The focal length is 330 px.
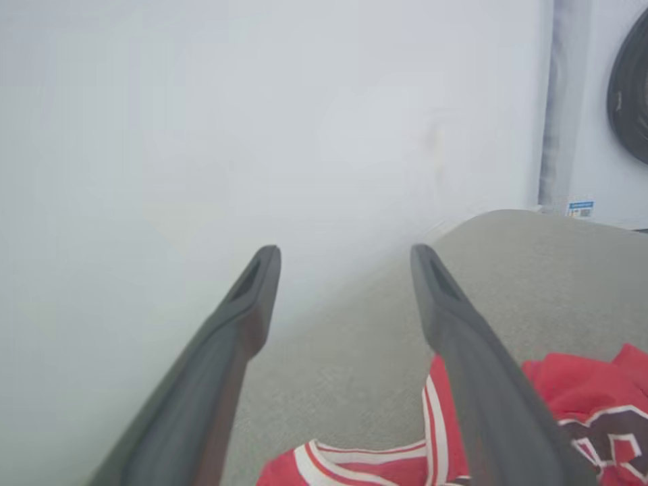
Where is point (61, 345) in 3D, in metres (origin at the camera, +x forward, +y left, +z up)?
(0.432, 0.325, -0.127)

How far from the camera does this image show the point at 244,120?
0.454 metres

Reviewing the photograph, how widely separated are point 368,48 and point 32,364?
632 mm

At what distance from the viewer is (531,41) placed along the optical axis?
0.685 m

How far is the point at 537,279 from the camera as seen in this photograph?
40.3 centimetres

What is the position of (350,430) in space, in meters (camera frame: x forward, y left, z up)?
(0.282, -0.023, -0.160)

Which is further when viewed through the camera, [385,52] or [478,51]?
[478,51]

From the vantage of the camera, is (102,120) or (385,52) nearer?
(102,120)

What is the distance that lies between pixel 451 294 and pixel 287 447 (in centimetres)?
26.6

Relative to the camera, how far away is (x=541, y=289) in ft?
1.269

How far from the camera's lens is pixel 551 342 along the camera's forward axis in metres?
0.309

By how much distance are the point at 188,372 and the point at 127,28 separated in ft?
1.458

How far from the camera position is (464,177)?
701mm

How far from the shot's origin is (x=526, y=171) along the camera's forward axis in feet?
2.666

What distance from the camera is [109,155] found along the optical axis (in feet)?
1.303

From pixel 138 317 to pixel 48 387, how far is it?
133mm

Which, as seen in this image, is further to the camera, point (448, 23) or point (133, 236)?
point (448, 23)

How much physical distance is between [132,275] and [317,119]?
33.7 cm

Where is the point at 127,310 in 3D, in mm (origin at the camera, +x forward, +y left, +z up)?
(457, 257, -89)

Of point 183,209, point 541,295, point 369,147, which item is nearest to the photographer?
point 541,295

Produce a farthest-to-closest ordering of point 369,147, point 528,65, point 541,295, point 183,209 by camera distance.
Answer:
1. point 528,65
2. point 369,147
3. point 183,209
4. point 541,295

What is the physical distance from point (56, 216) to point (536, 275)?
59.2cm

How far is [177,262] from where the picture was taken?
0.469 meters
